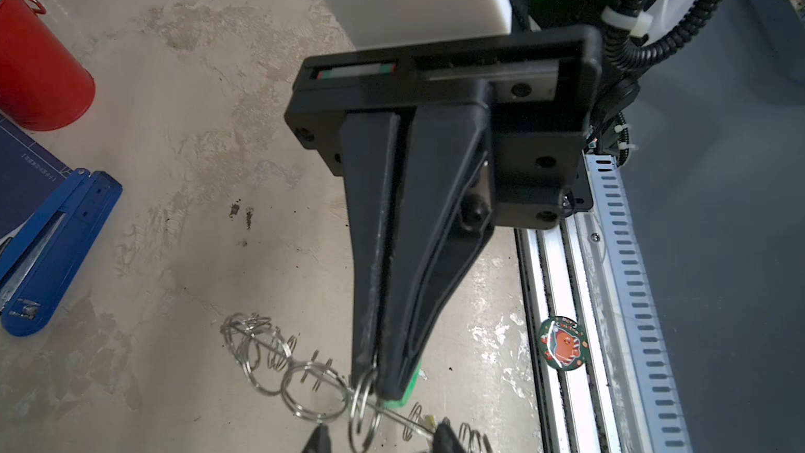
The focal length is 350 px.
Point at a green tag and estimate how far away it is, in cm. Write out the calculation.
Pixel: (565, 350)
Endpoints: (539, 350), (586, 336)
Size in the image = √((586 - 539)² + (350 - 336)²) = 49 px
Real size ≈ 5.0 cm
Depth = focal length × real size / size in the image = 350 × 5.0 / 49 = 35.7 cm
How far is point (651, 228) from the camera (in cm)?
40.4
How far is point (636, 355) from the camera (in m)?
0.354
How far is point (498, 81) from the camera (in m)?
0.105
